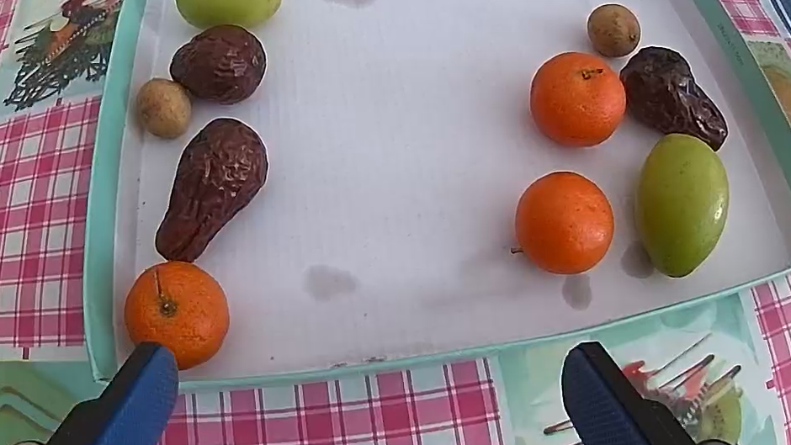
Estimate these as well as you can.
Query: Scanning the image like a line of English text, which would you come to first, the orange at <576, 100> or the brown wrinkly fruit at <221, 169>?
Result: The brown wrinkly fruit.
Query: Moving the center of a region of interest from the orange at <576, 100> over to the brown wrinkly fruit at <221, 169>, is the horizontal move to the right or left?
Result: Left.
